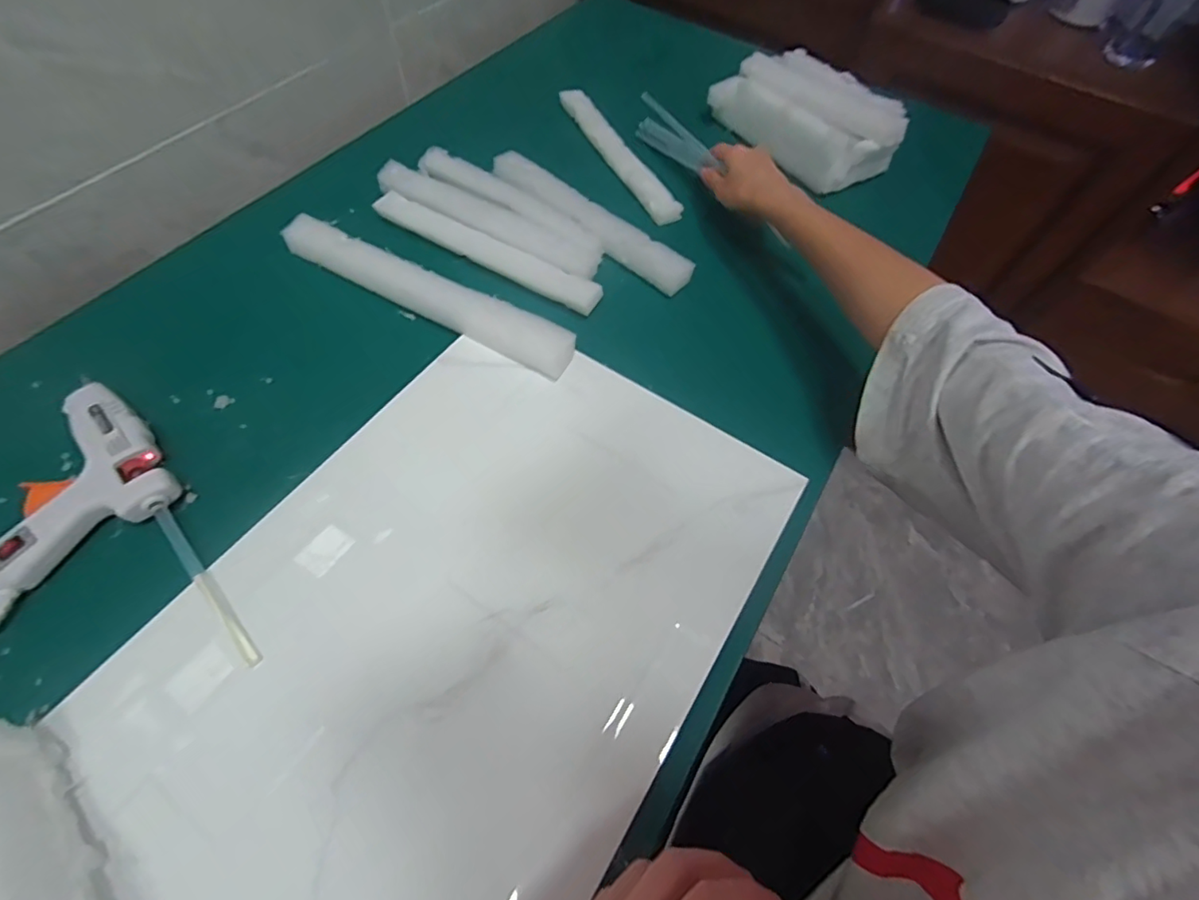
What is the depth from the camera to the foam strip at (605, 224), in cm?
52.7
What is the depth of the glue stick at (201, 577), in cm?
33.7
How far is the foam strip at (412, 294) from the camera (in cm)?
46.2
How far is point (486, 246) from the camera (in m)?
0.495
